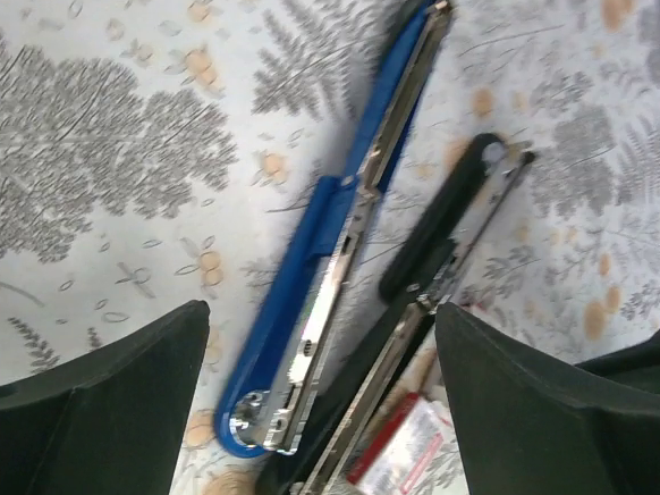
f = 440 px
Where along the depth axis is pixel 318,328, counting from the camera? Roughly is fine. About 21 cm
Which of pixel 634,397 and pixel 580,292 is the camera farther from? Pixel 580,292
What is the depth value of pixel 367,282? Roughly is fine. About 27 cm
